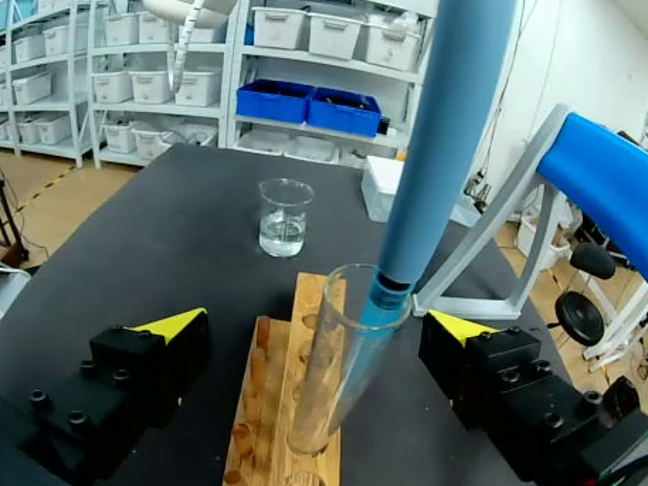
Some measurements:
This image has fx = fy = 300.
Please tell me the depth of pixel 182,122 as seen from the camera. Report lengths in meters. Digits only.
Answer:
1.899
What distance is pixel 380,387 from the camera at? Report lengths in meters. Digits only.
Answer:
0.258
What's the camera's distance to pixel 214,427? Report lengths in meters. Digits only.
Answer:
0.200
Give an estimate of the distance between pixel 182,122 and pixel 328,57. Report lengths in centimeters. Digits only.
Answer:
119.9
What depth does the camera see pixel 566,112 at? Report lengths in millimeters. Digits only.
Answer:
182
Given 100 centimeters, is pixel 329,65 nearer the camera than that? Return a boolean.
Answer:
False
